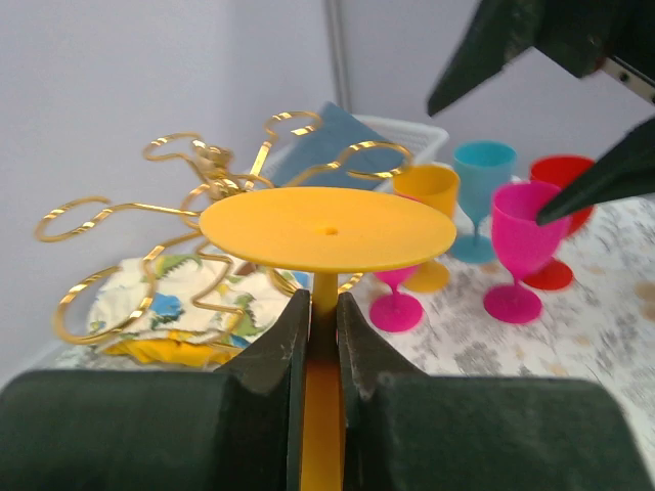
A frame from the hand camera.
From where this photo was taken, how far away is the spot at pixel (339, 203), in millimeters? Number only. 135
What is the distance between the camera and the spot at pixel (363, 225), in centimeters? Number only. 11.5
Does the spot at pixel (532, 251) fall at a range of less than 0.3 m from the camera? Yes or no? No.
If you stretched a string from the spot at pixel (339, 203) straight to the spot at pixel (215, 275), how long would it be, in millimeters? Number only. 511
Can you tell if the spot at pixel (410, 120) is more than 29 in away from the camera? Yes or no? Yes.
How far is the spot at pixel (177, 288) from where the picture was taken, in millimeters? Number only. 575
